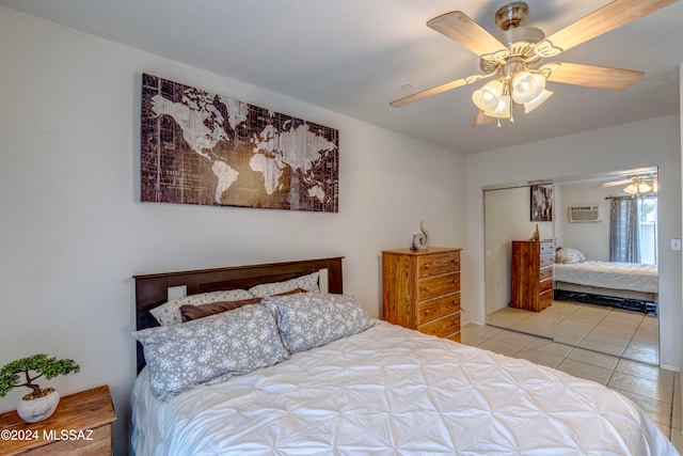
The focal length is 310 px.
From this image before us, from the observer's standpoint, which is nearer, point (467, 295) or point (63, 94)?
point (63, 94)

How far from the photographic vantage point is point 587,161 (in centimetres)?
358

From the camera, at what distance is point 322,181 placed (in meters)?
2.82

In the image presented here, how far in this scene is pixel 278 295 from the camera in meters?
2.26

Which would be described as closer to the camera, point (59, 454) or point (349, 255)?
point (59, 454)

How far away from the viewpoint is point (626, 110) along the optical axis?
2.93 meters

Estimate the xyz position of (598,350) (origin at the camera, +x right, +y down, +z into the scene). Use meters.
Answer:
(2.85, 1.36, 3.49)

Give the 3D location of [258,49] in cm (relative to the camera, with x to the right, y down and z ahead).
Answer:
(-51, -110, 194)

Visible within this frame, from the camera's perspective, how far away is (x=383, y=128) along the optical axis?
343 centimetres

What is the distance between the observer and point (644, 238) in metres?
3.33

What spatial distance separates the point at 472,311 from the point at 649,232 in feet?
7.24

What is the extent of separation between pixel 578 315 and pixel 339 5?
4.40 metres

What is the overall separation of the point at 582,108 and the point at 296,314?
3.09 m

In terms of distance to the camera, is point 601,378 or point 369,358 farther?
point 601,378

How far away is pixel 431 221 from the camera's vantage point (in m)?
4.07

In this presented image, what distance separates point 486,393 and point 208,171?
207cm

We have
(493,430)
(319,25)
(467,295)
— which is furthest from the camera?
(467,295)

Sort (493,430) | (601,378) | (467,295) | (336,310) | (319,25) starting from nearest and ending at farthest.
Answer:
(493,430) → (319,25) → (336,310) → (601,378) → (467,295)

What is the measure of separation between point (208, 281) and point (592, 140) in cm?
421

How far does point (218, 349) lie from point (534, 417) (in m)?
1.46

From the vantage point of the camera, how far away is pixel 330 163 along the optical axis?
113 inches

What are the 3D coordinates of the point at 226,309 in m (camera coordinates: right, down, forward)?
(-0.70, 0.50, 1.92)

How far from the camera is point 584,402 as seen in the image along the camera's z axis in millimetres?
1340
